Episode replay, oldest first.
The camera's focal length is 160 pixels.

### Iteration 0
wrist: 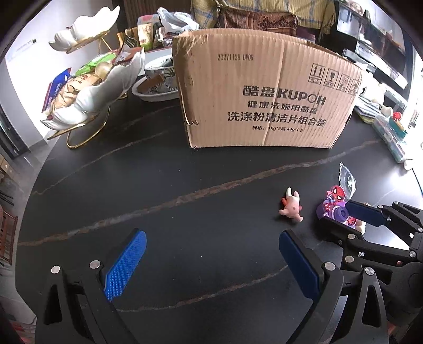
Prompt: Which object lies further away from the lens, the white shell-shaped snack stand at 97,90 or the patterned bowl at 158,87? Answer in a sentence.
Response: The patterned bowl is the farther one.

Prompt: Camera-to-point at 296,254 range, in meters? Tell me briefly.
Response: Maybe 0.082 meters.

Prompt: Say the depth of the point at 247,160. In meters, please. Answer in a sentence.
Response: It's roughly 0.216 meters from the lens.

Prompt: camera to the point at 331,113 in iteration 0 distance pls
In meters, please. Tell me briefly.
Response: Approximately 0.157 meters.


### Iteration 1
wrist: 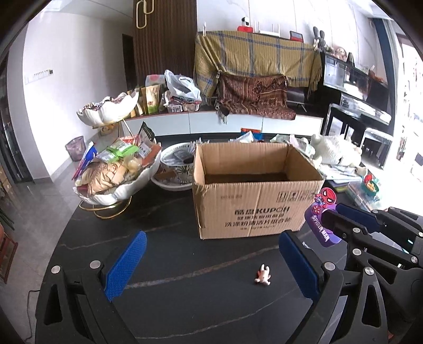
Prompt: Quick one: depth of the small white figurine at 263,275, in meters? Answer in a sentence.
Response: The small white figurine at 263,275 sits about 0.256 meters away.

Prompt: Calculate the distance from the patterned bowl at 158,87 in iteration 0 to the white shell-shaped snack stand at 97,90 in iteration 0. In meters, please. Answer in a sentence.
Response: It's about 0.153 meters.

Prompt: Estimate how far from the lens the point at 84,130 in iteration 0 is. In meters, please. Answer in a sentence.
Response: The depth is 0.301 meters.

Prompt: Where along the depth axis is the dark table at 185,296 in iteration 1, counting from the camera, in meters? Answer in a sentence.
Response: Its depth is about 0.242 meters.

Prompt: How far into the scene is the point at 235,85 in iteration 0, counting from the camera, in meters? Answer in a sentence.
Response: It's about 0.143 meters away.

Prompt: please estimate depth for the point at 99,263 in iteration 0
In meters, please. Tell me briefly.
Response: Maybe 0.064 meters.

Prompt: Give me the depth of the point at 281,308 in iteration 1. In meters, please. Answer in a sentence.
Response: I'd say 0.211 meters.

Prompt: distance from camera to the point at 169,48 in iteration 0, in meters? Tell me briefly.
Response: Roughly 0.894 meters from the viewpoint.

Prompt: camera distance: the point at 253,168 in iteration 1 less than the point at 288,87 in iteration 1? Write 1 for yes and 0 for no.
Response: 1

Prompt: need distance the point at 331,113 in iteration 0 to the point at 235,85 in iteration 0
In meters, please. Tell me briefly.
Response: Roughly 0.135 meters.

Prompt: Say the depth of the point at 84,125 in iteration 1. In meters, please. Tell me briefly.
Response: Somewhere near 1.825 meters.

